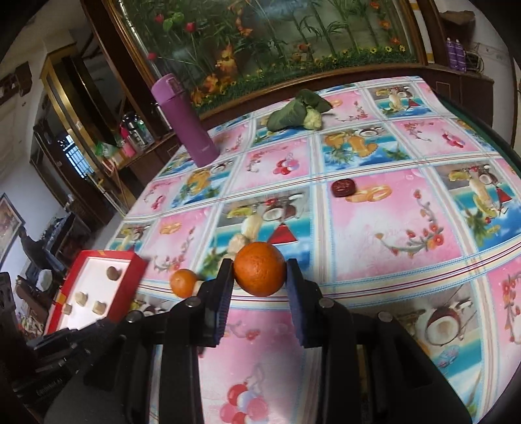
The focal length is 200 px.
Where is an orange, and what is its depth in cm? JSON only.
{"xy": [259, 265], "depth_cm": 11.0}
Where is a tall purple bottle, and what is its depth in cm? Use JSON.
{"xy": [169, 93], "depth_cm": 31.5}
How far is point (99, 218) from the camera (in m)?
2.85
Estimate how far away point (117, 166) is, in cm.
154.8
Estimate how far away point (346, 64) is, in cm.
84.5
